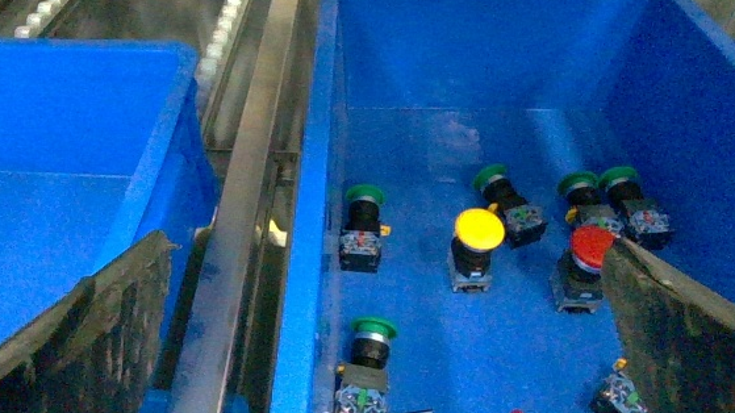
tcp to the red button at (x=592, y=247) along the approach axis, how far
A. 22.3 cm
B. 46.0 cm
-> A. 22.3 cm
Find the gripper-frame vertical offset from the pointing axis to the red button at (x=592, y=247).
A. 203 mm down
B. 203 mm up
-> A. 203 mm down
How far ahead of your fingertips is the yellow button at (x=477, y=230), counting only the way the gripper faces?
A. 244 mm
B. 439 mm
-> A. 244 mm
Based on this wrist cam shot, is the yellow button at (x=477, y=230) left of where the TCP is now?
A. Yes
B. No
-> B. No
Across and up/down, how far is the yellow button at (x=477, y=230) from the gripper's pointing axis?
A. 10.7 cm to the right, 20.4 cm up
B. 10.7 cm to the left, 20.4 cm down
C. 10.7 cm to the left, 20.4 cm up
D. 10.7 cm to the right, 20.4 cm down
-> D. 10.7 cm to the right, 20.4 cm down
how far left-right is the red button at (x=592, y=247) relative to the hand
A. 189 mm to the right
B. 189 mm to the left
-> A. 189 mm to the right
